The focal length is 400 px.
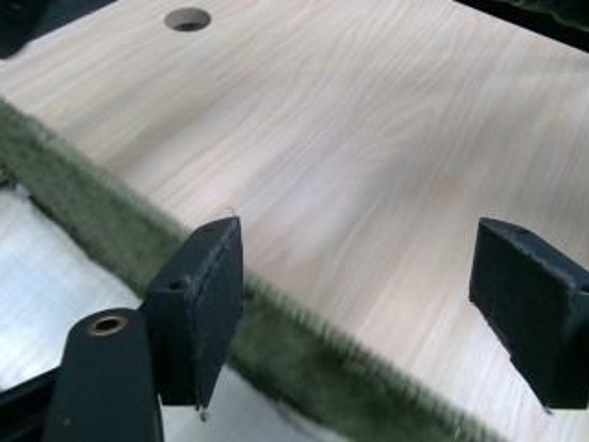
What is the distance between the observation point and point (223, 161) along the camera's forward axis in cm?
33.0

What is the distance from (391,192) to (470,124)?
122 millimetres

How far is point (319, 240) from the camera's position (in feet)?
0.953

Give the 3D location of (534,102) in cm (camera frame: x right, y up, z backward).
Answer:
(24.5, 12.1, -38.8)

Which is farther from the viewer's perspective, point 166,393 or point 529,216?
point 529,216

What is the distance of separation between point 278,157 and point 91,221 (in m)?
0.157

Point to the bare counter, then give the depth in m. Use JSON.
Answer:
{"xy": [376, 139], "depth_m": 0.350}

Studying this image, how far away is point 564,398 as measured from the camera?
70 millimetres

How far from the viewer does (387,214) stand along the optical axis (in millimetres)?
305

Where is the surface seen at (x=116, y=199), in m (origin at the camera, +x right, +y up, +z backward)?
(-0.071, 0.008, -0.165)

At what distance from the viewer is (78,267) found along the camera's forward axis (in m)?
0.269

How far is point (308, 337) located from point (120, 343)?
0.087m

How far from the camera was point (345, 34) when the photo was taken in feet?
1.452

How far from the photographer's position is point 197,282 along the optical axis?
0.073m

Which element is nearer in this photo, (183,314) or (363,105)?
(183,314)

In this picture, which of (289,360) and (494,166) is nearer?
(289,360)

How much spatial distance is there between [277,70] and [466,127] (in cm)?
19.2

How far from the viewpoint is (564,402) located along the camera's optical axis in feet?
0.229
